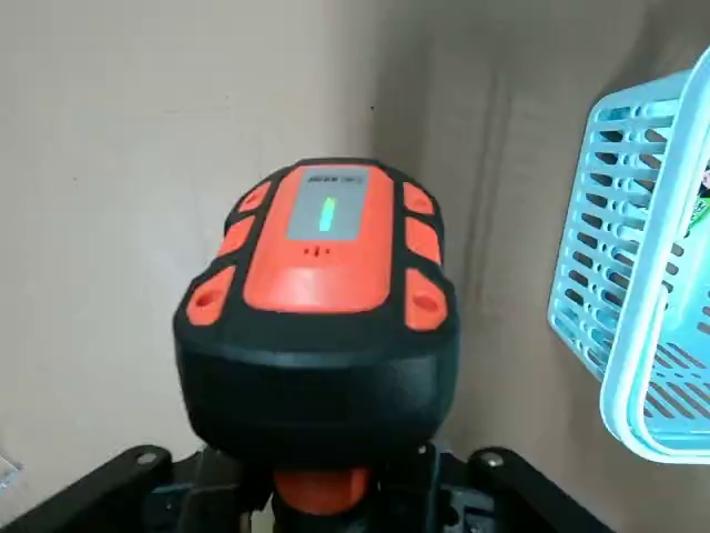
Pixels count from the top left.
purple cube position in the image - no purple cube in this image
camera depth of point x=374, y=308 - 3.1 inches
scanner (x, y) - x=316, y=300
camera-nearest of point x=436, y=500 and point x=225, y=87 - point x=436, y=500
